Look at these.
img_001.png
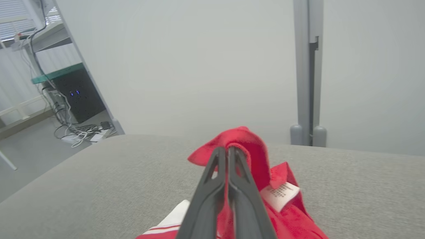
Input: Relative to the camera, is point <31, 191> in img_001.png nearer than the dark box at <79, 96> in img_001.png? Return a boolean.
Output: True
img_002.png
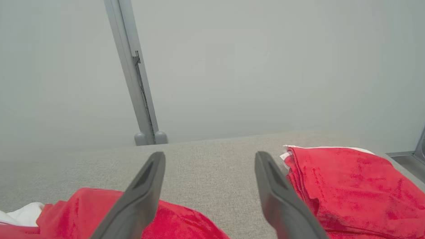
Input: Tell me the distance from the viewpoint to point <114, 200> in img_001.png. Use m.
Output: 0.326 metres.
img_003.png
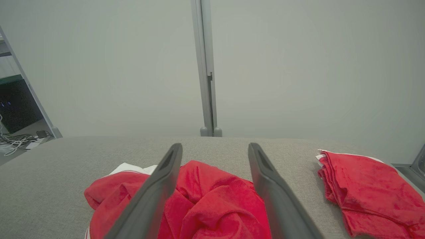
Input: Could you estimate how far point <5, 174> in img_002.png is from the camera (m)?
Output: 0.376 metres.
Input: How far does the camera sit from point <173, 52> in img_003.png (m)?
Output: 0.686 metres.
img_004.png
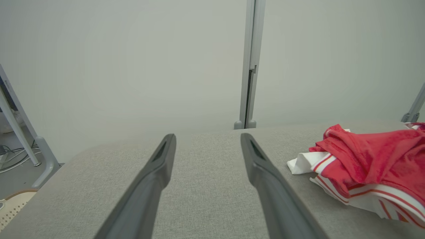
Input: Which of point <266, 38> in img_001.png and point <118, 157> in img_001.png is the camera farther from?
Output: Point <266, 38> in img_001.png.
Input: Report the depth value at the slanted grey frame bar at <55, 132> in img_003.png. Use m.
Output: 1.021 metres.
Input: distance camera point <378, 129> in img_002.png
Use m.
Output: 0.794 metres.
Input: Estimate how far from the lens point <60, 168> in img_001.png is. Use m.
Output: 0.504 metres.
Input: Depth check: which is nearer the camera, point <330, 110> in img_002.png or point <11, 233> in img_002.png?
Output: Point <11, 233> in img_002.png.
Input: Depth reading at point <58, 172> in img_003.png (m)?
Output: 0.385 metres.
